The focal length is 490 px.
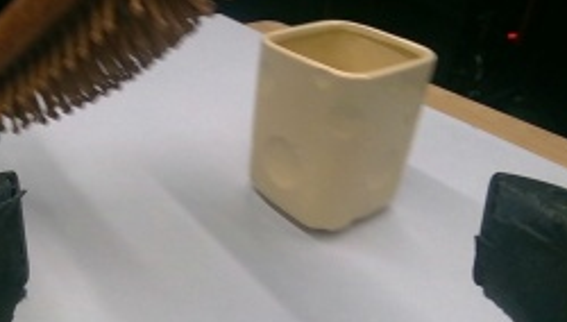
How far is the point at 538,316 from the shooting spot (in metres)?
0.085

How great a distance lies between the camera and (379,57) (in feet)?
1.077

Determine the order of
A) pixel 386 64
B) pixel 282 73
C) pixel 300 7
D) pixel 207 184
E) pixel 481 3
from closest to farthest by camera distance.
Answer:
pixel 282 73 → pixel 386 64 → pixel 207 184 → pixel 300 7 → pixel 481 3

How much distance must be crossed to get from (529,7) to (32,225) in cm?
203.8

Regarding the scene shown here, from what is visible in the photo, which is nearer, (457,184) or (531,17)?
(457,184)

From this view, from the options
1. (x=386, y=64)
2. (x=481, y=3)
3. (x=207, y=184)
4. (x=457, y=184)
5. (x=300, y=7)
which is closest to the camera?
(x=386, y=64)

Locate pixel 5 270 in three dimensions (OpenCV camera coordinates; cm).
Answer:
(-4.5, 1.8, 7.4)

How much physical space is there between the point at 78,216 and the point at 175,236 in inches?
2.65

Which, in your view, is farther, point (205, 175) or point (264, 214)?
point (205, 175)

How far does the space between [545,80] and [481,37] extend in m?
0.254

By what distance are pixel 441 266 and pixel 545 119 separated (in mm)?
1713

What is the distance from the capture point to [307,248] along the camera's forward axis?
308 mm

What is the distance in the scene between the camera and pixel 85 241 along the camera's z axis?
0.287 meters

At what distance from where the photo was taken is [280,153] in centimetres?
30.8

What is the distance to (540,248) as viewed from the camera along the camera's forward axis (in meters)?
0.084

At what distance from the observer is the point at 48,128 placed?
39.3 centimetres

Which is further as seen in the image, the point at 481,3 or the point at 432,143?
the point at 481,3

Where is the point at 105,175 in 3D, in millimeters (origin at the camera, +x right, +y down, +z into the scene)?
(-130, 11, 346)

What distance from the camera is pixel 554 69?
1783 millimetres

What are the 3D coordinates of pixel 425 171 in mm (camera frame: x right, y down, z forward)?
(107, 8, 401)

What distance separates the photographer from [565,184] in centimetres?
40.6

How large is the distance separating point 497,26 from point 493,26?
25 mm

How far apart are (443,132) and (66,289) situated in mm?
340
